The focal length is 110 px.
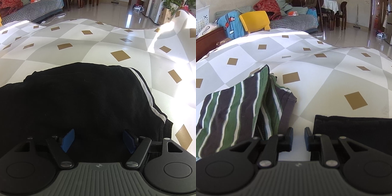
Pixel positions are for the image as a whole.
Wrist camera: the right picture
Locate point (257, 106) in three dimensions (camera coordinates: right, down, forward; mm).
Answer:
(-56, 13, 165)

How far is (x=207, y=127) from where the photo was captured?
0.594 ft

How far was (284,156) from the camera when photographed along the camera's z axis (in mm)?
149

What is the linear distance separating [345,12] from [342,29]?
514 millimetres

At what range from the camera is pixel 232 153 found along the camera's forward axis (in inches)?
2.42

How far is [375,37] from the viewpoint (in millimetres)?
2270

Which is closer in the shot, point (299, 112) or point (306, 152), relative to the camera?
point (306, 152)

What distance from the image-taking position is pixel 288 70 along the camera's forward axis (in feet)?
1.06

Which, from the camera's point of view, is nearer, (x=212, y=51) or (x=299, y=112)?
(x=299, y=112)

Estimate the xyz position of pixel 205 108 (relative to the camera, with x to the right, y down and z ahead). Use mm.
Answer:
(-224, 24, 217)

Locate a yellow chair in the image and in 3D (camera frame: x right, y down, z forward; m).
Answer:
(255, 21), at (-0.297, -0.587, 0.676)

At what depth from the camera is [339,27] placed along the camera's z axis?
8.085ft

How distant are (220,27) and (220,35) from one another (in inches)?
3.23

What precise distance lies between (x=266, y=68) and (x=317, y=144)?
0.631ft

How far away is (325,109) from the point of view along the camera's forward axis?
0.21 meters

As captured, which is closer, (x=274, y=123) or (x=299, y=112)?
(x=274, y=123)

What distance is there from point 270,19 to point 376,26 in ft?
14.34

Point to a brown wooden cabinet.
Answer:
[198,45]

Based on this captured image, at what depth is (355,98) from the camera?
220mm
